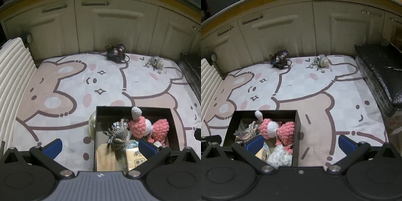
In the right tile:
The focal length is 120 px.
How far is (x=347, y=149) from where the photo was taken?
0.10 metres

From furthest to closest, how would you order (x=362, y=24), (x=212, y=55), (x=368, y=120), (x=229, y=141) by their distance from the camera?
(x=212, y=55), (x=362, y=24), (x=368, y=120), (x=229, y=141)

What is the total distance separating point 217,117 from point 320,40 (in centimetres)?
58.9

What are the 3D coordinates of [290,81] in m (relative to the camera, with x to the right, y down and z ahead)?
(-0.045, -0.074, 0.451)

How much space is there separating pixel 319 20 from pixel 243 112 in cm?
47.5

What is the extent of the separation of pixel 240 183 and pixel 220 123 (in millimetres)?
448

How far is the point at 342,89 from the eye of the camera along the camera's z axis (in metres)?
0.40

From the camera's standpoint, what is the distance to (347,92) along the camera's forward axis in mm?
386

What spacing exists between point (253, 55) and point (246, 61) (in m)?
0.06

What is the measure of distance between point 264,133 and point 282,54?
1.234 feet

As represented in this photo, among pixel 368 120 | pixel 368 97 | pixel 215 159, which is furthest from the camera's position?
pixel 368 97

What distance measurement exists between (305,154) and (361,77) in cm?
37.4

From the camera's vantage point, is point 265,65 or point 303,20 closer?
point 303,20

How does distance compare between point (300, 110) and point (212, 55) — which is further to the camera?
point (212, 55)

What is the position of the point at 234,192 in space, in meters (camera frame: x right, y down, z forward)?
(-0.029, 0.039, 0.030)

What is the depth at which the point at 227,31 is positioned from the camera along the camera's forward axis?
0.41 m

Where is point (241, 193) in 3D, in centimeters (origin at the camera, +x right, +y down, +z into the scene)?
(-2.6, 3.9, 3.1)

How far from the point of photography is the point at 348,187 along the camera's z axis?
0.123 ft

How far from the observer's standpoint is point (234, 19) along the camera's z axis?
365mm

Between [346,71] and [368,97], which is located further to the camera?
[346,71]

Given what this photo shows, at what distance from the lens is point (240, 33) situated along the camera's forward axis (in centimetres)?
43.9

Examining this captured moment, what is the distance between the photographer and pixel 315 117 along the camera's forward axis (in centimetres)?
33.5

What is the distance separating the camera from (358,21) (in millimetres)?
384
